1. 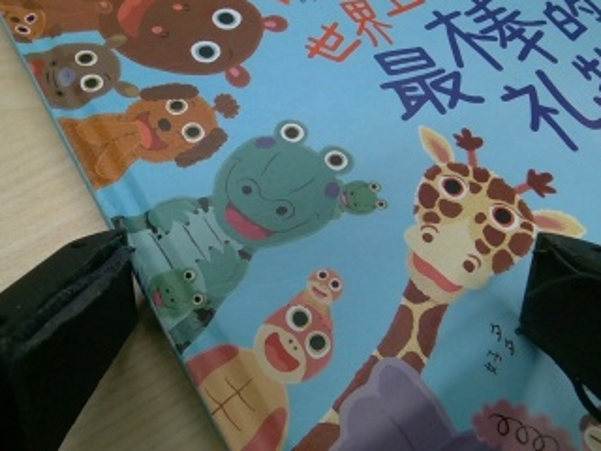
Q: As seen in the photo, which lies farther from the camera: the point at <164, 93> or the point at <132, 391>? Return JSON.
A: {"value": "point at <164, 93>"}
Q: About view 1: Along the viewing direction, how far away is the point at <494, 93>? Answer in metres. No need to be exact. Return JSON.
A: {"value_m": 0.12}
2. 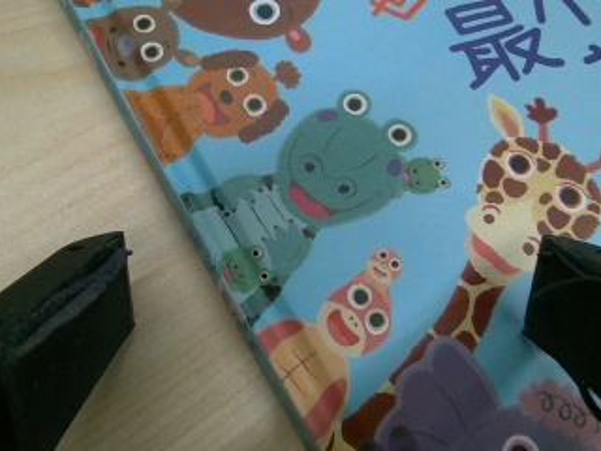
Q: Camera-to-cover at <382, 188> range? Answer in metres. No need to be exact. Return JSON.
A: {"value_m": 0.10}
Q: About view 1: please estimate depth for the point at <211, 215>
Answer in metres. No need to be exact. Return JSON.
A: {"value_m": 0.09}
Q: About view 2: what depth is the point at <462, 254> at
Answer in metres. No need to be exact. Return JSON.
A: {"value_m": 0.10}
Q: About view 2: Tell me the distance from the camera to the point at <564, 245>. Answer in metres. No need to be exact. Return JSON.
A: {"value_m": 0.08}
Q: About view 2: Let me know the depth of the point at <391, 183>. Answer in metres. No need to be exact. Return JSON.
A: {"value_m": 0.10}
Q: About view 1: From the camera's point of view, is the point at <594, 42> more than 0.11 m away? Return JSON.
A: {"value": true}
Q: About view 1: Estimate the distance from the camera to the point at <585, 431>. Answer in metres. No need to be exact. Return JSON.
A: {"value_m": 0.09}
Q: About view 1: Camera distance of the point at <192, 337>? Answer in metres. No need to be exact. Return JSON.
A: {"value_m": 0.08}
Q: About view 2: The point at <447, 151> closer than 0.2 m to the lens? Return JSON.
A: {"value": true}
